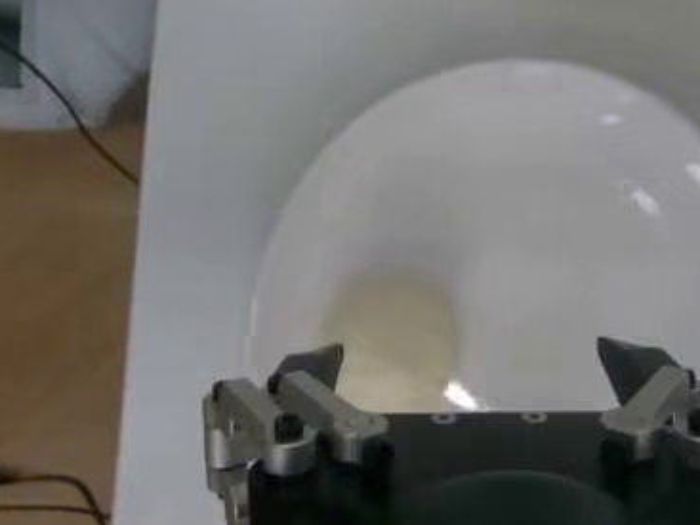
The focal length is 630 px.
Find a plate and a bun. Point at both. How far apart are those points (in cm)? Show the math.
Plate: at (594, 191), depth ~ 38.6 cm
Bun: at (395, 340), depth ~ 37.5 cm
Gap across the image ~ 15.0 cm
Depth gap = 38.6 - 37.5 = 1.1 cm
Distance = sqrt(gap across the image**2 + depth gap**2) = sqrt(15.0**2 + 1.1**2) = 15.0 cm
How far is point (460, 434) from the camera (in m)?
0.156
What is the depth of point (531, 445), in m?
0.151
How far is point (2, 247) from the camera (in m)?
1.034
